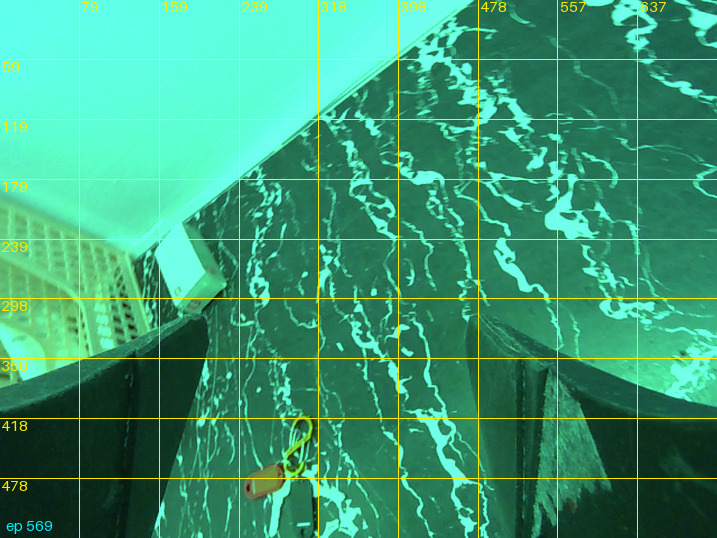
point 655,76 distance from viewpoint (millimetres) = 342
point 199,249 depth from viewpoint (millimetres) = 542
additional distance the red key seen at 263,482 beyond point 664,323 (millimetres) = 115
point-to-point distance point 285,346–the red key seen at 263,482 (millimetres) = 125
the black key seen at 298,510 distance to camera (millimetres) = 372
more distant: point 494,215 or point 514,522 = point 494,215
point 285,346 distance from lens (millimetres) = 444
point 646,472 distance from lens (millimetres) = 60
